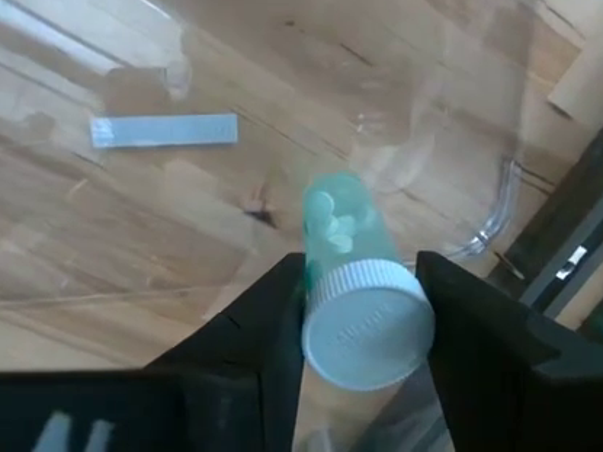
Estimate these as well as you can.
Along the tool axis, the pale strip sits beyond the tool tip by 49 mm.
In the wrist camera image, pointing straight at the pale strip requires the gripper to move up.
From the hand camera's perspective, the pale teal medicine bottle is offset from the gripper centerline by 9 mm up.
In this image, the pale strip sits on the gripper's left.
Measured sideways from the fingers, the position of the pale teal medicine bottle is 7 mm left.
